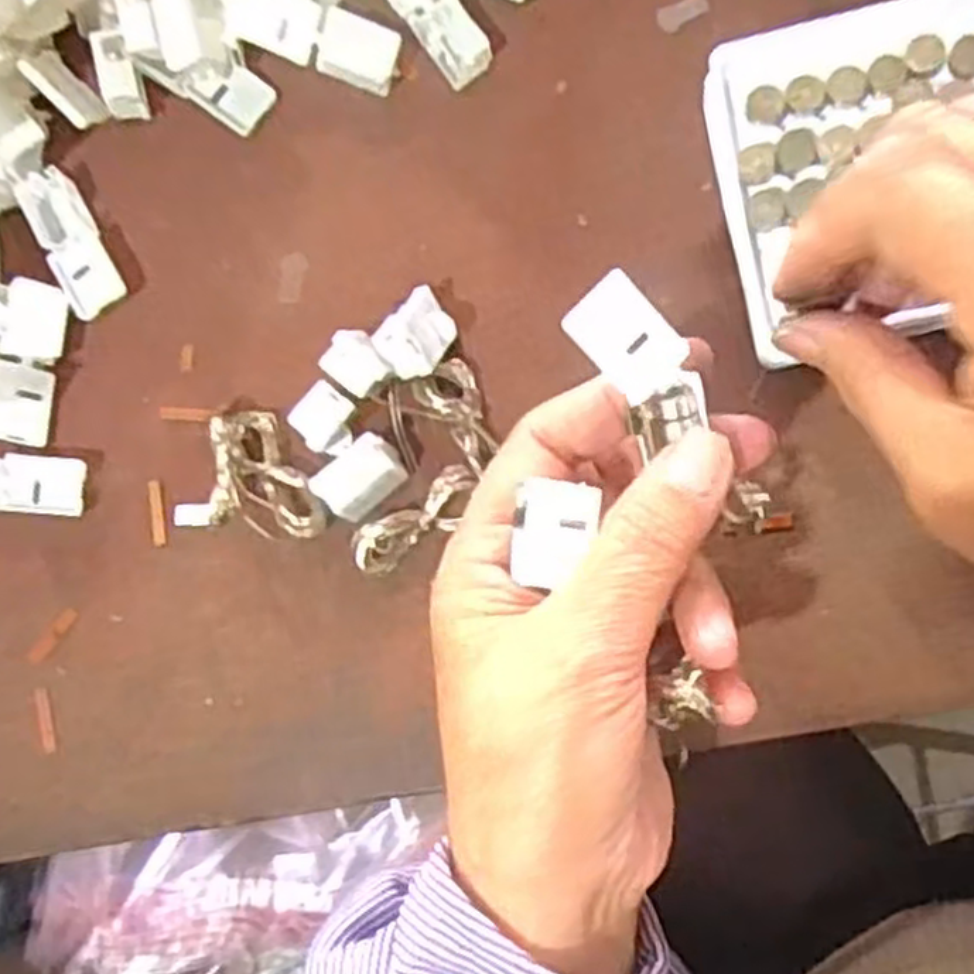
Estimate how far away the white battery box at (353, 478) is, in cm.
32.7
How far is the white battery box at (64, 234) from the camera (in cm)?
35.7
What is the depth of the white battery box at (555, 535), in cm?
25.6
